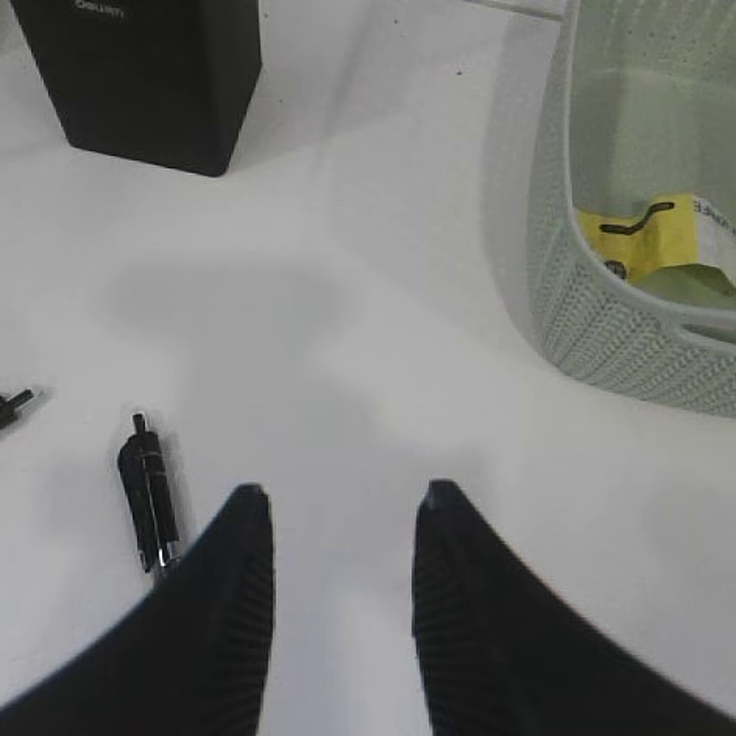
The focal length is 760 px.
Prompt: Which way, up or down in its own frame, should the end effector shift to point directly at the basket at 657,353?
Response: down

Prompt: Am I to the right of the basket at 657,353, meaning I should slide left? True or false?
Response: false

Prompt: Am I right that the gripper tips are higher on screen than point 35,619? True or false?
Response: true

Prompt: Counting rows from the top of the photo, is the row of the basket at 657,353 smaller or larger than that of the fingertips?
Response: smaller

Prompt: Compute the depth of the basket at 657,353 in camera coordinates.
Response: 24.9 cm

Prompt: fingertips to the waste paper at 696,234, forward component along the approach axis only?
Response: 19.5 cm

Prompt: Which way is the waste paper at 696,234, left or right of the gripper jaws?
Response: right

